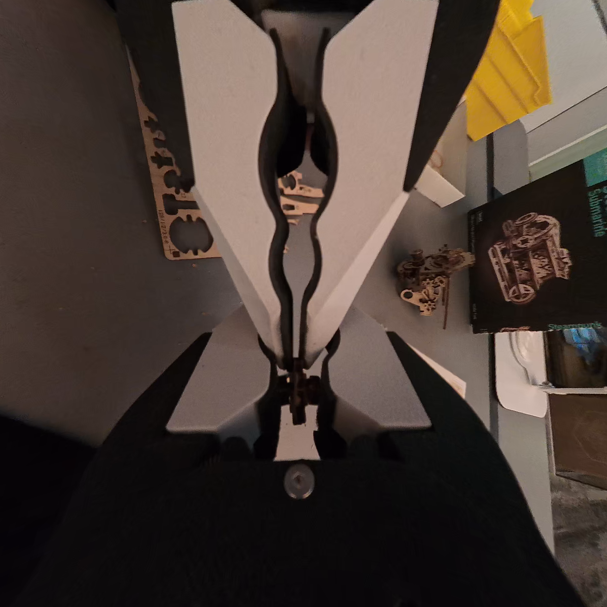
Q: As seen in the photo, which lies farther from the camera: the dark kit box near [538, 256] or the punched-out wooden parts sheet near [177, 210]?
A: the dark kit box
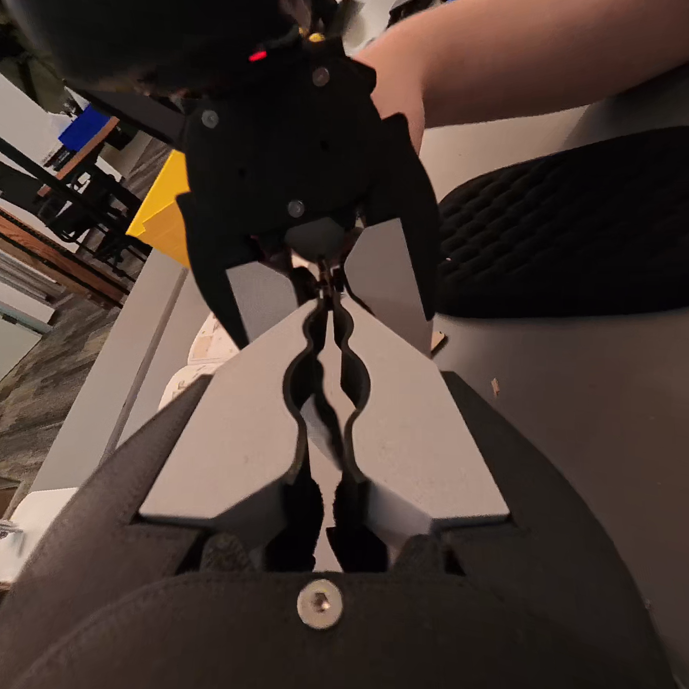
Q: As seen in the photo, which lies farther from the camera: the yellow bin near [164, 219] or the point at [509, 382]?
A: the yellow bin near [164, 219]
